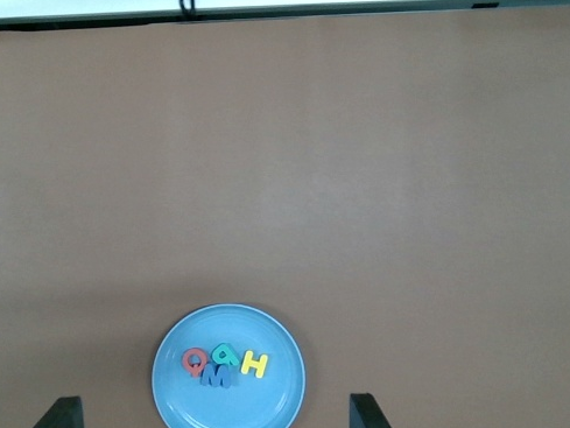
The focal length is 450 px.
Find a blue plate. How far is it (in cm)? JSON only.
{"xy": [236, 420], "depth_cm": 59.8}
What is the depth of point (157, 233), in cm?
60.8
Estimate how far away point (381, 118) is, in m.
0.61
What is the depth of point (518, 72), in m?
0.61
